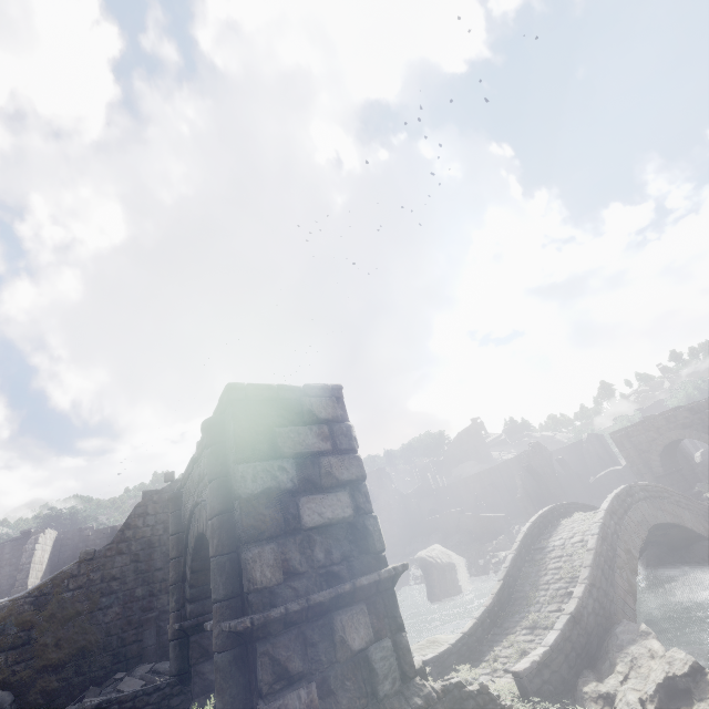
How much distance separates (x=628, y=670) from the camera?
28.5ft

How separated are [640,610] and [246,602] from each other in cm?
2022

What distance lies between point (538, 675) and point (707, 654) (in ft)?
18.3

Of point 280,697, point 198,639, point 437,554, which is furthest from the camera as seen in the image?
point 437,554

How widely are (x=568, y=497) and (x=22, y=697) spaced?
42297 mm

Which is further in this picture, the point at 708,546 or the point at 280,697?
the point at 708,546

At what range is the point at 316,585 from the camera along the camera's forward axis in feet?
18.8

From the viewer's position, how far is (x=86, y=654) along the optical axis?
11.8m

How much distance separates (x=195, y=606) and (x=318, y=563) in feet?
18.3

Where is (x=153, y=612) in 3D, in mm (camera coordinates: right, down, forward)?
(-7409, 9491, 13062)

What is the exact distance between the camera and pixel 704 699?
7008mm

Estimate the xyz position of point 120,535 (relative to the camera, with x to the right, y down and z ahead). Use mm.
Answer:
(-9150, 7073, 13844)

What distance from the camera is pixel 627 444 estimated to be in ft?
89.5

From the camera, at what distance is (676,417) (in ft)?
81.7

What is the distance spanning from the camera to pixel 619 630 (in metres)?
9.94

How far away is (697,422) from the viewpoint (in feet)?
78.4

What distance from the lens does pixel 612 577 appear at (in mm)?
11961

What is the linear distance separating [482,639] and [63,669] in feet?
45.9

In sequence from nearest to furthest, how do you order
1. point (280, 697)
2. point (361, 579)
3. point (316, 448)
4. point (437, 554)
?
point (280, 697)
point (361, 579)
point (316, 448)
point (437, 554)

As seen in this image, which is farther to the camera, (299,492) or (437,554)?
(437,554)

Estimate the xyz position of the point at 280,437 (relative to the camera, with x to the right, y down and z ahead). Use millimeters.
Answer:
(-1393, 1561, 6703)

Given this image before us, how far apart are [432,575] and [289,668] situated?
101 ft

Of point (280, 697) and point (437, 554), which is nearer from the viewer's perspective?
point (280, 697)
